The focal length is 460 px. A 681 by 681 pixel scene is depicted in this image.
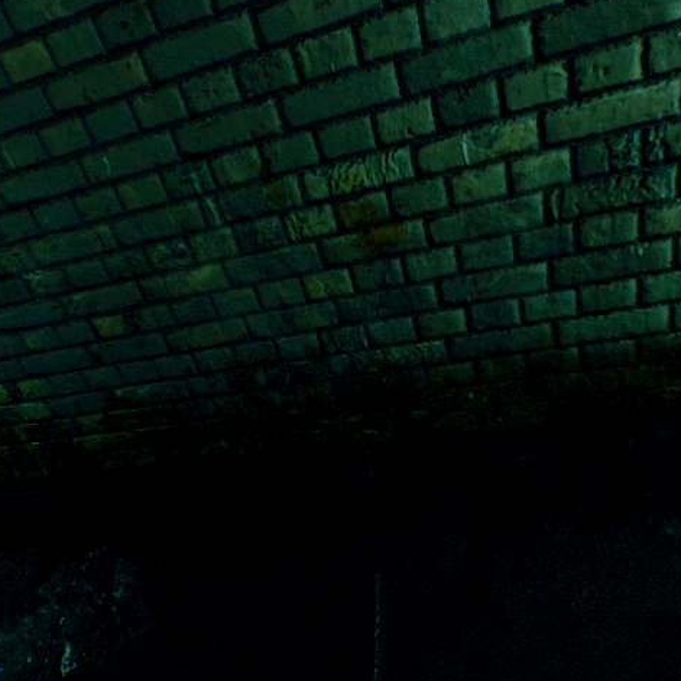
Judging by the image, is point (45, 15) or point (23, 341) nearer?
point (45, 15)

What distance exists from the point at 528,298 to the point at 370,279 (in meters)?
0.46

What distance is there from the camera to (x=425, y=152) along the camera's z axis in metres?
1.22

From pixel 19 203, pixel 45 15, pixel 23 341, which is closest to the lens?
pixel 45 15

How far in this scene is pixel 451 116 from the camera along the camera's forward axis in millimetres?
1170

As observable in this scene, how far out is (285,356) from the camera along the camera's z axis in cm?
157

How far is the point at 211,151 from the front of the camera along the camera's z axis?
4.39ft

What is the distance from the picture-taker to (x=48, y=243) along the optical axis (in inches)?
62.1

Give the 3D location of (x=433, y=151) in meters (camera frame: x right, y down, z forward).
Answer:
(0.24, -0.48, 1.21)

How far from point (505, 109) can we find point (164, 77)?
2.86 feet

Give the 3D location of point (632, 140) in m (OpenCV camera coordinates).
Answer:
(0.71, -0.48, 1.10)

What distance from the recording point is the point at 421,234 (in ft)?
4.28

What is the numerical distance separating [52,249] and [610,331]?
5.74 ft

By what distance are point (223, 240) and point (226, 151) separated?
0.25 meters

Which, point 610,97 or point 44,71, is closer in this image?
point 610,97

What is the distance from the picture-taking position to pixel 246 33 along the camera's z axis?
120 centimetres

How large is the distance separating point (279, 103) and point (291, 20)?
175 mm

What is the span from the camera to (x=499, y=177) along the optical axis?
1201mm

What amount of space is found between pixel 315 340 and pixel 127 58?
0.89 metres

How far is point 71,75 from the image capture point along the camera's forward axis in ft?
4.38

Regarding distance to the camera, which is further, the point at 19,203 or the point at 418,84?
the point at 19,203

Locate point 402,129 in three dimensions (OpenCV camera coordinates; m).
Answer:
(0.16, -0.53, 1.21)

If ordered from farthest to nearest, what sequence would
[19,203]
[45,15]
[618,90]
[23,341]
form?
[23,341] → [19,203] → [45,15] → [618,90]
